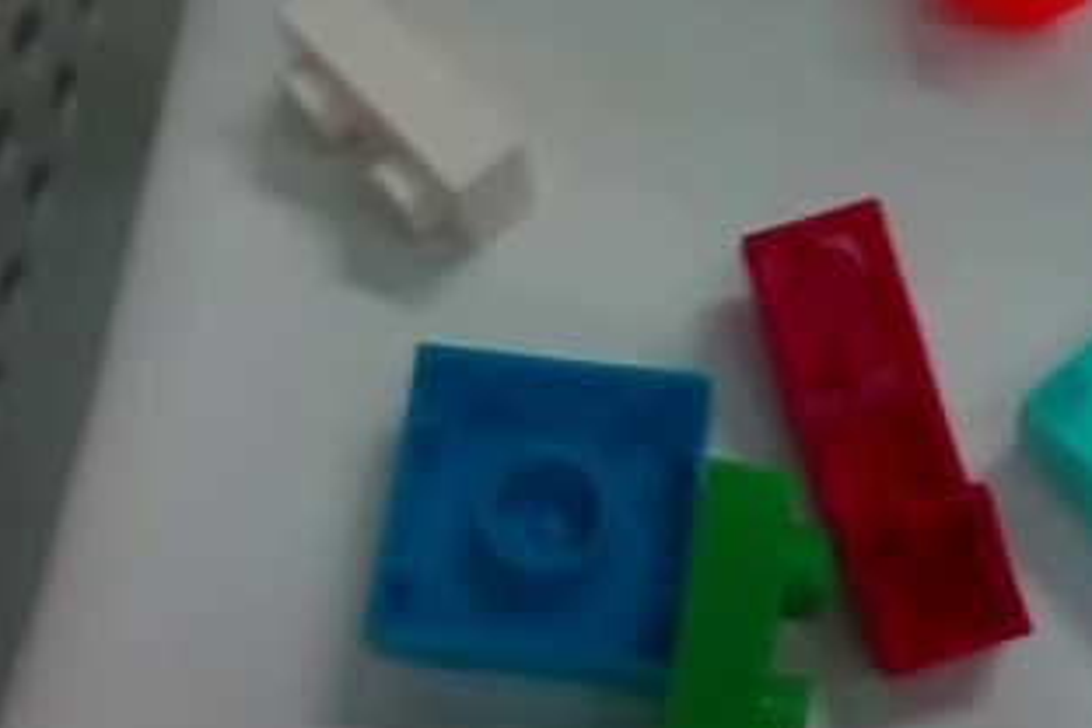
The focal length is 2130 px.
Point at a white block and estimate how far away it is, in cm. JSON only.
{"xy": [369, 85], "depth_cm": 23.1}
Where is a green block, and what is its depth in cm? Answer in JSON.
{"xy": [757, 565], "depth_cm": 20.9}
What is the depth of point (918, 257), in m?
0.23
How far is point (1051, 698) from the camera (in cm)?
21.5
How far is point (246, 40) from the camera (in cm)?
24.9
